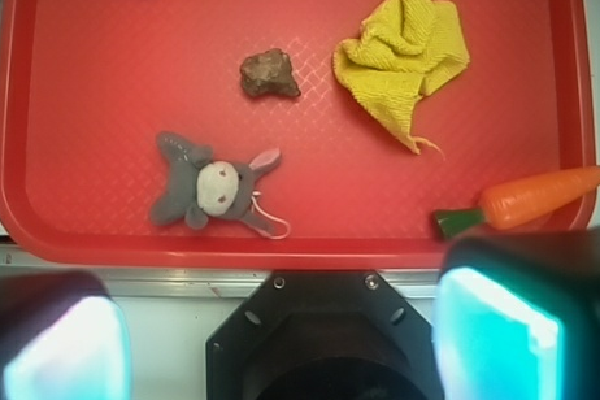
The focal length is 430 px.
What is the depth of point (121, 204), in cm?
28.9
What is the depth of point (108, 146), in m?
0.292
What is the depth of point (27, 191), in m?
0.289
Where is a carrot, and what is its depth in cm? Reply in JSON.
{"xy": [535, 196], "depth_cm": 27.2}
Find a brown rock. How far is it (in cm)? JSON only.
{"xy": [268, 72], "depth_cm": 26.7}
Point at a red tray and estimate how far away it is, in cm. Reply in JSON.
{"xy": [292, 248], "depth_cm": 28.1}
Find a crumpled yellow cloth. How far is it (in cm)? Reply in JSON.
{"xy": [404, 59], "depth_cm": 27.6}
